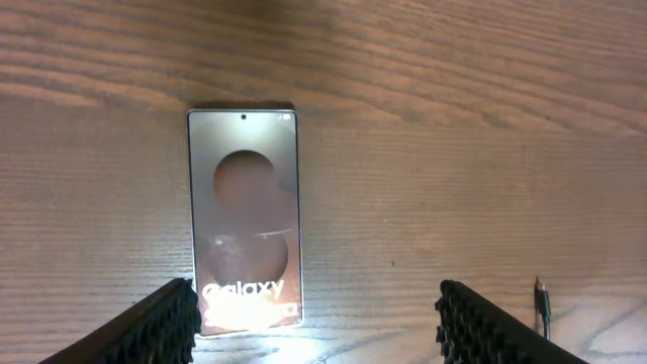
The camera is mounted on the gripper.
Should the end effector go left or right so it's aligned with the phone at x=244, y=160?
left
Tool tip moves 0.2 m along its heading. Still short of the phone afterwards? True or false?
false
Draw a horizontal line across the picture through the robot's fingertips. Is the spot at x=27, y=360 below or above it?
below
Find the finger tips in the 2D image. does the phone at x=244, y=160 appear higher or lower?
higher
